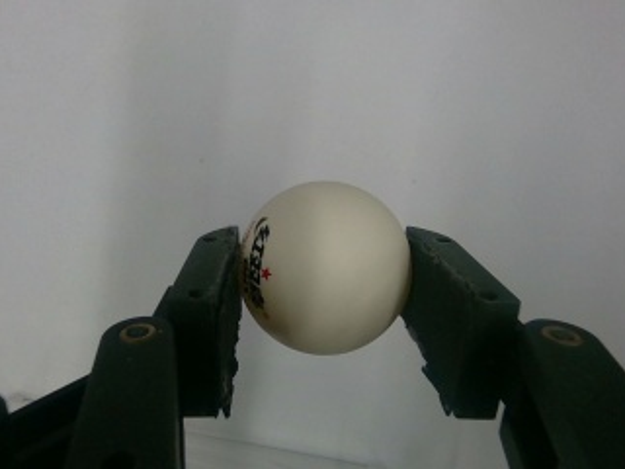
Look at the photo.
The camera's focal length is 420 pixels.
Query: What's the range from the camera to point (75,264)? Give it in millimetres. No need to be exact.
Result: 266 mm
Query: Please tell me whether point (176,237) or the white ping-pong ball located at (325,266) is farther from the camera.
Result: point (176,237)
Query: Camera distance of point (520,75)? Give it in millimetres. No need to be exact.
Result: 241 mm
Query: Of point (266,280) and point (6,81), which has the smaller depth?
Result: point (266,280)
